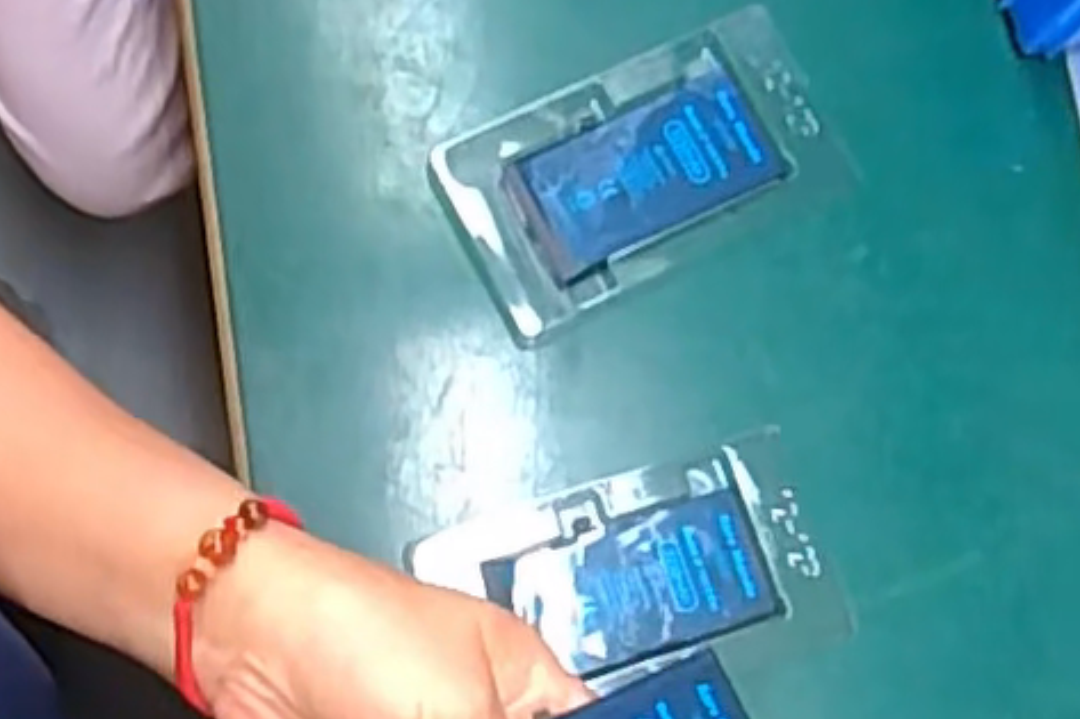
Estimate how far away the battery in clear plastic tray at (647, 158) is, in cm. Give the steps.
Opposite edges: (472, 252), (804, 88)
Real size ≈ 12.5 cm
Apparent size = √((804 − 472)² + (252 − 88)²) = 370 px
Focal length ≈ 1360 px
Depth = focal length × real size ÷ apparent size = 1360 × 12.5 ÷ 370 = 45.9 cm
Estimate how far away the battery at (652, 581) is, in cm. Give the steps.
Opposite edges: (490, 596), (748, 508)
Real size ≈ 8.6 cm
Apparent size = √((748 − 490)² + (596 − 508)²) = 273 px
Depth = focal length × real size ÷ apparent size = 1360 × 8.6 ÷ 273 = 42.8 cm
